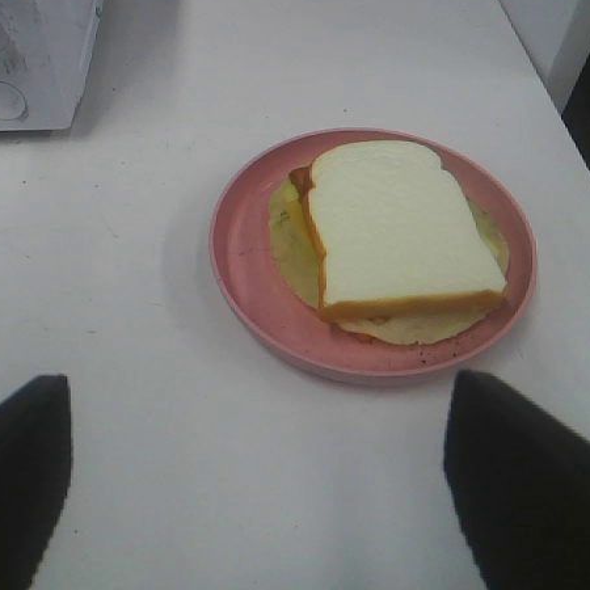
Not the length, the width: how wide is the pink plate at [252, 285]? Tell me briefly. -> Roughly 20.8 cm.
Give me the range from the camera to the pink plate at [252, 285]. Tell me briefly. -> 43.2 cm or so.
